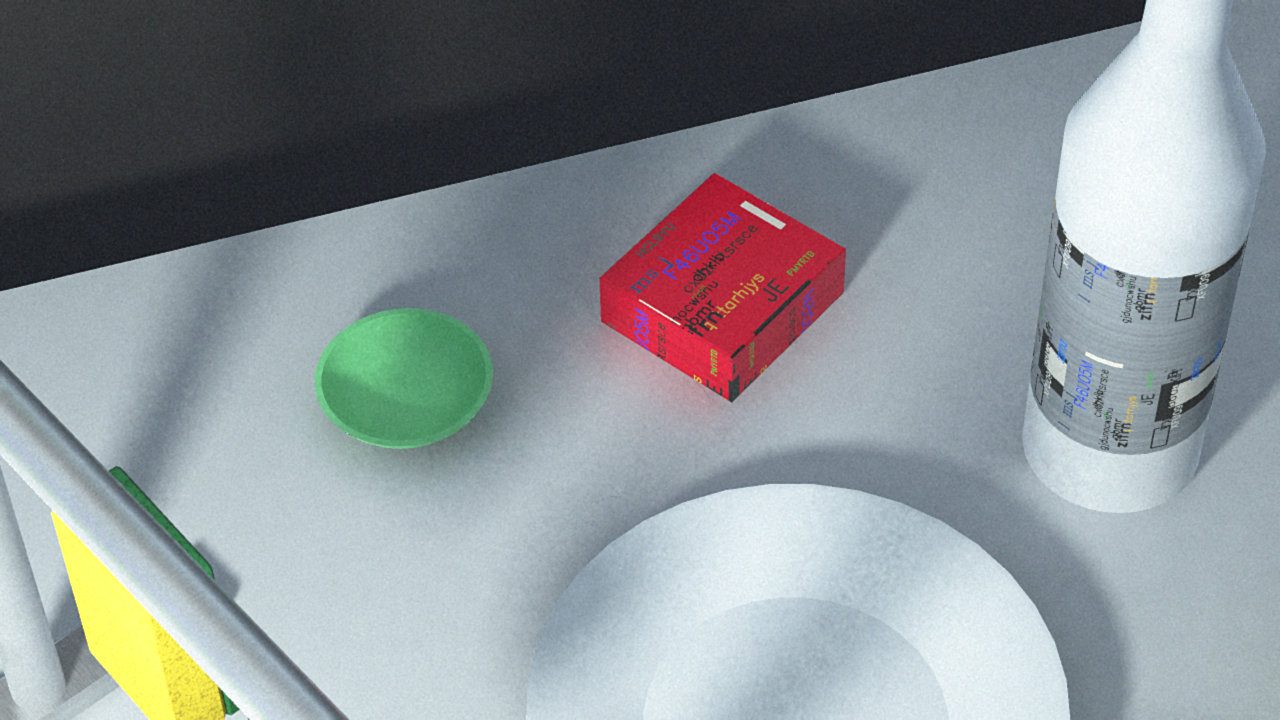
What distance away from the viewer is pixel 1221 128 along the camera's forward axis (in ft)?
3.50

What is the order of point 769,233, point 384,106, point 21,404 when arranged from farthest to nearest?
point 384,106 → point 769,233 → point 21,404

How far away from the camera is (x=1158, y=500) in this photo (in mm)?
1222

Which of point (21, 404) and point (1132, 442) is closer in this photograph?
point (21, 404)

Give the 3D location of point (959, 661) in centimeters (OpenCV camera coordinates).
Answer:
(12.8, 12.1, 116.6)

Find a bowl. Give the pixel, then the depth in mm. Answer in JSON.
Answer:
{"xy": [403, 377], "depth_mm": 1270}

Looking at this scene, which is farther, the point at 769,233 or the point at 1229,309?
the point at 769,233

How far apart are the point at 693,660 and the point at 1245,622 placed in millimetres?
227

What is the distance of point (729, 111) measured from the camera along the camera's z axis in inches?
60.12

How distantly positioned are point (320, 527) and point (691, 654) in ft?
0.56

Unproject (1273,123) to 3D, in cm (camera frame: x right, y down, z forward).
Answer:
(29.8, -11.1, 136.6)

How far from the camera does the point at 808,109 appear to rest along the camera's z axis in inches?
54.21

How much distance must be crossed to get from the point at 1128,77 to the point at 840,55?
0.46 meters

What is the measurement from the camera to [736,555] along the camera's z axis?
3.928 feet

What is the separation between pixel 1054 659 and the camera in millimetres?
1151

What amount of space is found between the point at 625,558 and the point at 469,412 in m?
0.10

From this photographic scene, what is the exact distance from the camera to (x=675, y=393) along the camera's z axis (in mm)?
1267

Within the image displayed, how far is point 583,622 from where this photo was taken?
1.17m
